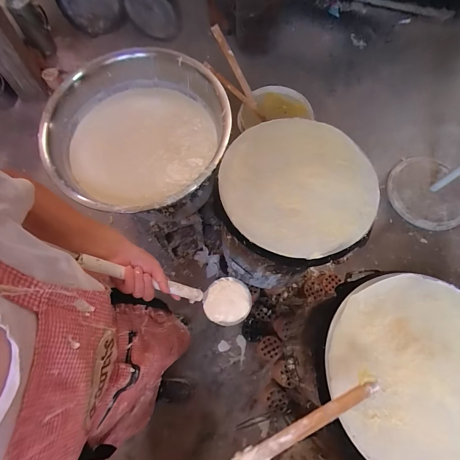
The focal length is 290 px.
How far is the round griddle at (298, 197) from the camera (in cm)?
71.2
